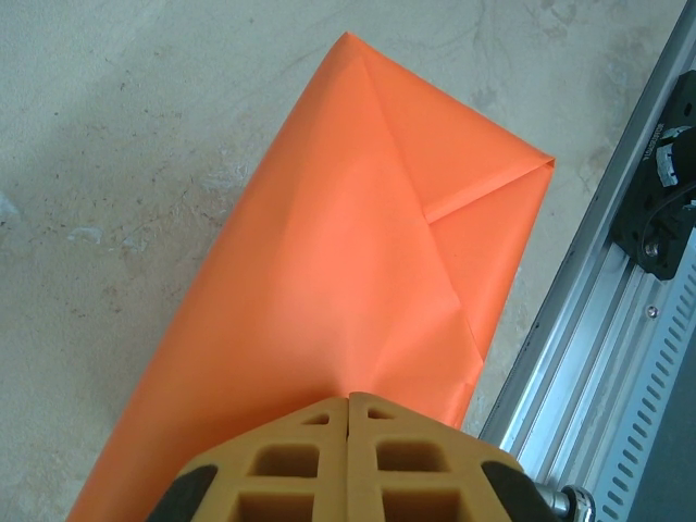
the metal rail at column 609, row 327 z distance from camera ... 32.8 centimeters
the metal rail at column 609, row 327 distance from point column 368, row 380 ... 31.1 centimeters
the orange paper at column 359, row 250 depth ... 9.4 centimeters
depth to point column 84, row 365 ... 20.5 centimeters
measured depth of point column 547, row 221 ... 31.9 centimeters
